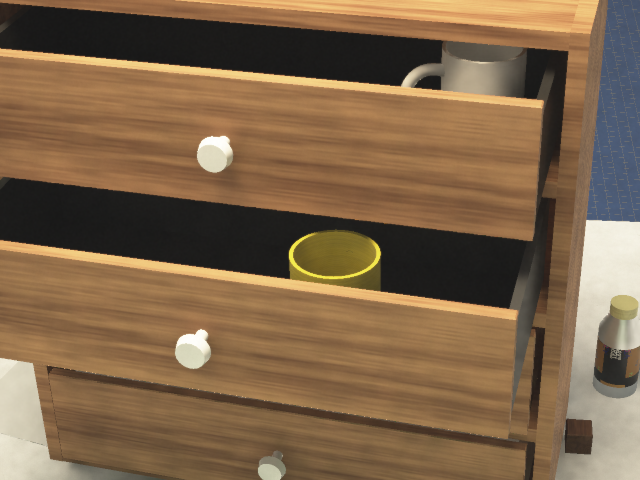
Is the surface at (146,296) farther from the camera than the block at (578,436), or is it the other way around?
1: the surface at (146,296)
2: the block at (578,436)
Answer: 2
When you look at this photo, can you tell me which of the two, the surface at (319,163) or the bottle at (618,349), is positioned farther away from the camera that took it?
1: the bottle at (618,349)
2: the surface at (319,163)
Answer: 1
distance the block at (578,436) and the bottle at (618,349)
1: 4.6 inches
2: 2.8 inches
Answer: 1
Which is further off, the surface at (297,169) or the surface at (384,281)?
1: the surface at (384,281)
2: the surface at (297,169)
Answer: 1
